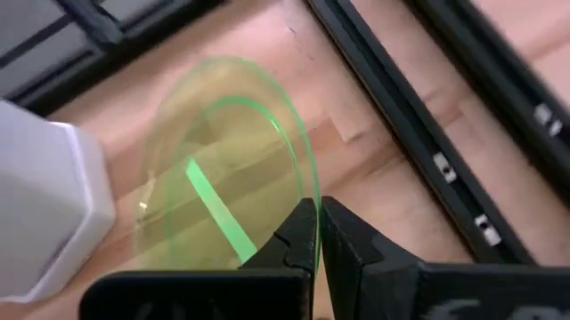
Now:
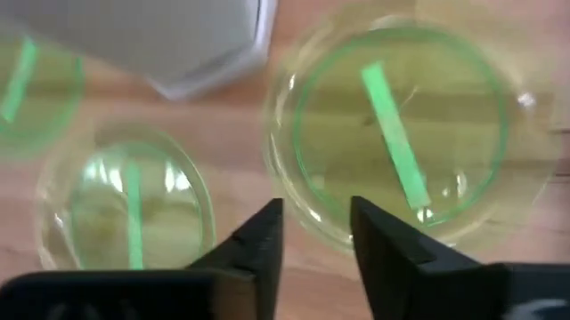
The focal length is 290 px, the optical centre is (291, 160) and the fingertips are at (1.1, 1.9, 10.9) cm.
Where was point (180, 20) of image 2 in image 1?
out of view
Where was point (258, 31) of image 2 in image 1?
[86, 200]
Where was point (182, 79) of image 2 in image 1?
[39, 279]
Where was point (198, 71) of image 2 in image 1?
[49, 262]
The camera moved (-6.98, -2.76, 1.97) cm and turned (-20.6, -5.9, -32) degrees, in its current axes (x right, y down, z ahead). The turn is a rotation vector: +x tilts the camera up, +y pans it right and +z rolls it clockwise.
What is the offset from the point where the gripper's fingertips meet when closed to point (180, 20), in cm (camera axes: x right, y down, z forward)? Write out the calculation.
Same point in image 1: out of view, so can't triangulate
Depth by eye: about 12.1 cm
Right of the camera = (x - centre x) * depth / focal length = (180 - 291) * 12.1 / 290 = -4.6 cm
Down from the camera = (y - centre y) * depth / focal length = (20 - 160) * 12.1 / 290 = -5.8 cm
Offset = (right, down, depth) - fingertips = (-4.6, -5.8, 12.1) - (1.1, 1.9, 10.9) = (-5.7, -7.7, 1.2) cm
Would closing now pinch that exact spot? no
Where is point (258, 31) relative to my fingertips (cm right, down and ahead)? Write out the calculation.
Same point in image 1: (86, 200)
Lens distortion: small
Without the rotation = (86, 200) rotated by (20.6, 5.9, 32) degrees = (151, -10)
Shift in x = 151 - 258 = -107 px
Pixels from centre = 151 - 291 = -140 px
Depth = (focal length * move right - pixels from centre * move ahead) / shift = (290 * (-6.98) - (-140) * 1.97) / (-107) = (-2024.2 - (-275.8)) / (-107) = -1748.4 / (-107) = 16.3 cm
Right of the camera = (x - centre x) * depth / focal length = (258 - 291) * 16.3 / 290 = -1.9 cm
Down from the camera = (y - centre y) * depth / focal length = (31 - 160) * 16.3 / 290 = -7.3 cm
Offset = (right, down, depth) - fingertips = (-1.9, -7.3, 16.3) - (1.1, 1.9, 10.9) = (-3.0, -9.2, 5.4) cm
Would closing now pinch that exact spot? no
